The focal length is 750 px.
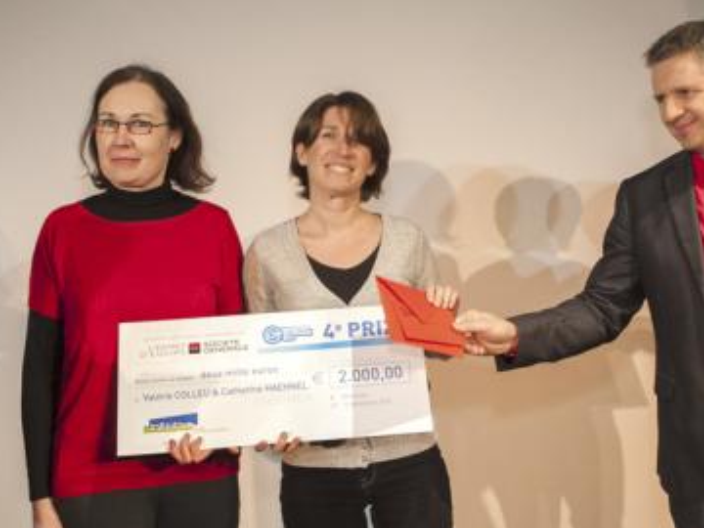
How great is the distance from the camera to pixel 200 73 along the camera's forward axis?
101 inches

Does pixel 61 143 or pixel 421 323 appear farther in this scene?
pixel 61 143

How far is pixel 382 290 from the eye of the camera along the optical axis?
1648mm

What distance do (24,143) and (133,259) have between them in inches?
41.6

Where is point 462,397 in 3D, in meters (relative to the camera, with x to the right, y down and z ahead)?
(0.40, 0.48, 2.71)

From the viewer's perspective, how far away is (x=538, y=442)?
2.76m

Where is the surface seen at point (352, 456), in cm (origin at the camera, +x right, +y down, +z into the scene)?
(0, 44, 172)

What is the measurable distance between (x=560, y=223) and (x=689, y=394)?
1254 millimetres

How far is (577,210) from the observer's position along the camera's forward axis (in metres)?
2.82

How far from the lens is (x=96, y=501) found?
159 cm

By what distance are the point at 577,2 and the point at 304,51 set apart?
42.6 inches

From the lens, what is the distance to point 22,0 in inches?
98.4

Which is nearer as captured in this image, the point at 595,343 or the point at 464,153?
the point at 595,343

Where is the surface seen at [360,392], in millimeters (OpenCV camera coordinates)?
(21, 295, 1726)

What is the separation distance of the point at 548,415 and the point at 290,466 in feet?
4.32

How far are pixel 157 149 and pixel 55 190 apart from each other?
0.90m

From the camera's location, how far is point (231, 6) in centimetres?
260

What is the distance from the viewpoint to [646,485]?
9.29 ft

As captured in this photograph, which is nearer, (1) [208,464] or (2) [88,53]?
(1) [208,464]

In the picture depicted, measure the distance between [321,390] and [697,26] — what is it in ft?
3.89

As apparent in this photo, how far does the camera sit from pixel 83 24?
252 cm
